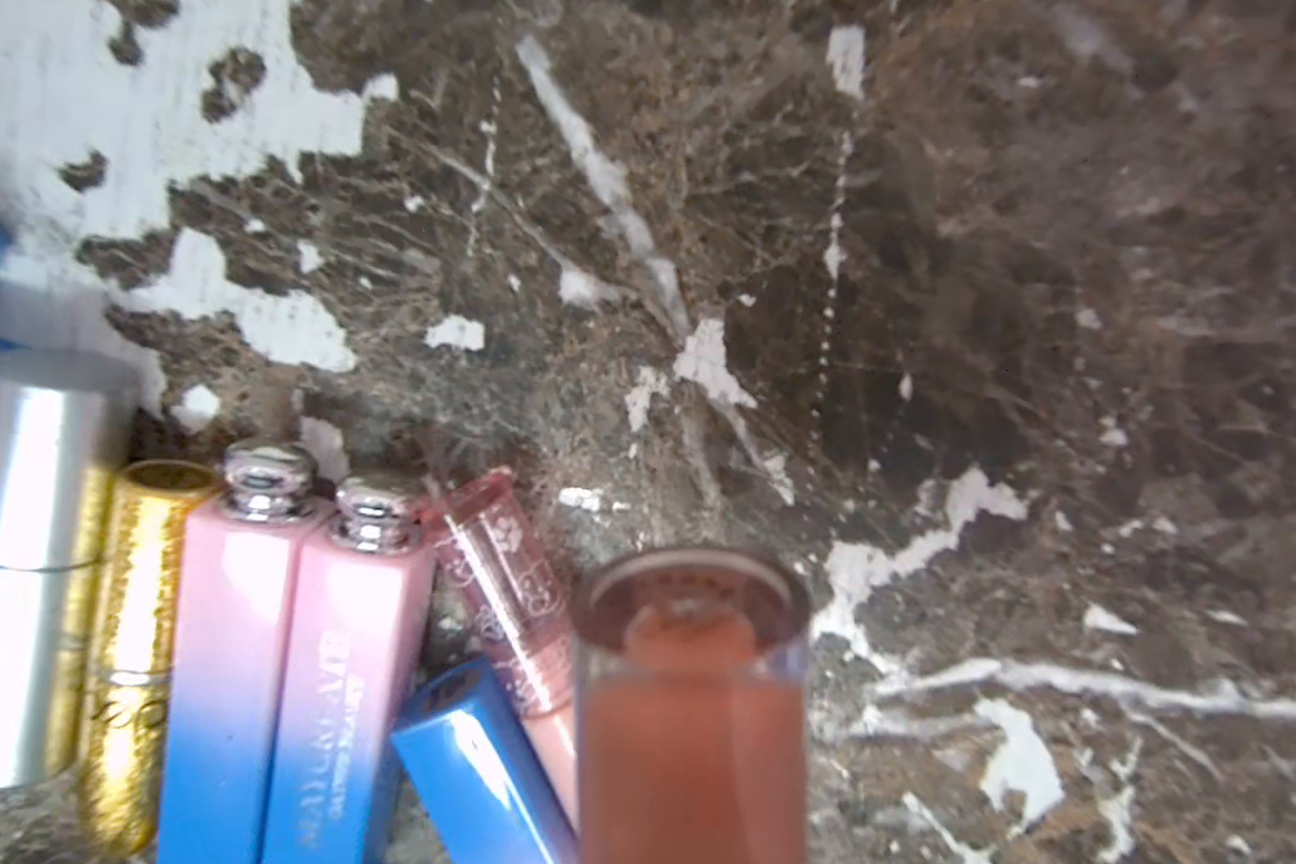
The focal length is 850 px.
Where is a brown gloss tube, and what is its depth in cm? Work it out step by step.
Pixel: (688, 620)
Endpoints: (581, 837), (805, 837)
Size in the image = 805 - 581 = 224 px
True size: about 2.0 cm
Depth = focal length * true size / size in the image = 850 * 2.0 / 224 = 7.6 cm
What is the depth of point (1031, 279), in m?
0.155
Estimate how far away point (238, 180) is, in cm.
15.9
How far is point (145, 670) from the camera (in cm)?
15.8
